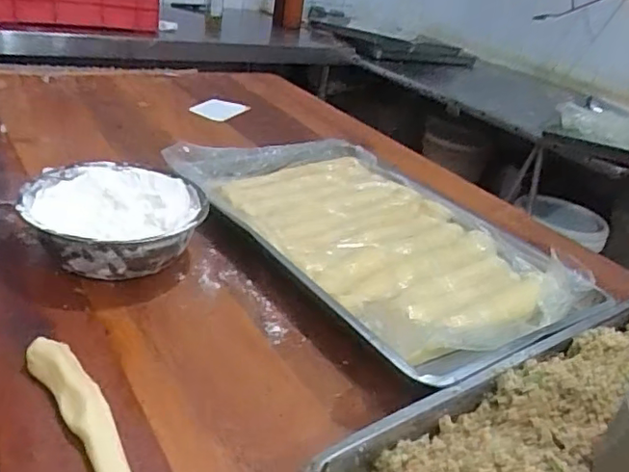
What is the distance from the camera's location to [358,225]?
2.886 ft

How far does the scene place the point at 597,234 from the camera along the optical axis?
5.856 feet

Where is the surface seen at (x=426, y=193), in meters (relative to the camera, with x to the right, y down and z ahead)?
(0.196, -0.075, 1.002)

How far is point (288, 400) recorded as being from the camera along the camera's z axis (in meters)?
0.584

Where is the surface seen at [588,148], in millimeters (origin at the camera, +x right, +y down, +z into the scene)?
(696, -222, 1455)

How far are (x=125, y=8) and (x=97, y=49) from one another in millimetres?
163

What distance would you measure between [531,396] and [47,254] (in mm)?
585

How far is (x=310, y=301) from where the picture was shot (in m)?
0.707

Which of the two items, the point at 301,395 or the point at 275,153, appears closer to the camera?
the point at 301,395

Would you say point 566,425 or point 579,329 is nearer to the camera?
point 566,425

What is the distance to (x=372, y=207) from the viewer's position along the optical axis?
36.94 inches

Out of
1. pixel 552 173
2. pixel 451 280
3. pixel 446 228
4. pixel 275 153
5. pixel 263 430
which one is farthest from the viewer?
pixel 552 173

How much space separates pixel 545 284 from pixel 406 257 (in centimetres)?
19.1

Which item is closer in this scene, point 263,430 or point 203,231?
point 263,430

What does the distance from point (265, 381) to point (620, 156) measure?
1.218 metres

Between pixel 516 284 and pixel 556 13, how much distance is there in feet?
5.428

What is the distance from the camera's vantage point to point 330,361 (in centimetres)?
64.0

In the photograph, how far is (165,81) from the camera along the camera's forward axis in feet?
5.042

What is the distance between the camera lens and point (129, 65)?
6.080 feet

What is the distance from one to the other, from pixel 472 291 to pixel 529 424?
254mm

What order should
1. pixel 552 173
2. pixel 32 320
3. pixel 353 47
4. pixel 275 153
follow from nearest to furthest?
pixel 32 320 → pixel 275 153 → pixel 552 173 → pixel 353 47

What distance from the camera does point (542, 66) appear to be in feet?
7.562

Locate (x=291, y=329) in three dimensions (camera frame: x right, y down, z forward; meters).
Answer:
(-0.027, 0.111, 0.679)
